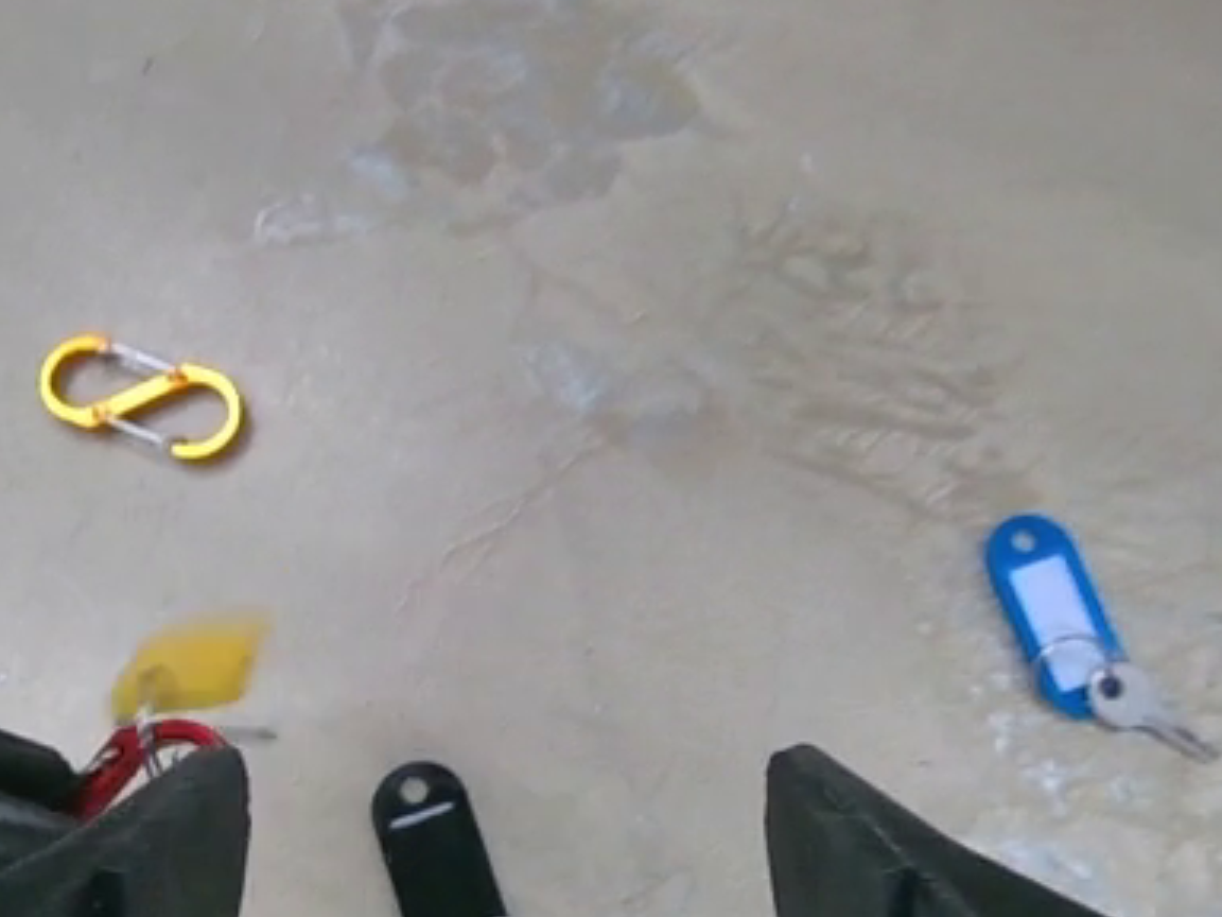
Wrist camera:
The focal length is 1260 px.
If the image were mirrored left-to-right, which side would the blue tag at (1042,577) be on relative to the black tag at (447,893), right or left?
left

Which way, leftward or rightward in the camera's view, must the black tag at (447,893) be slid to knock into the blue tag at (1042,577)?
rightward

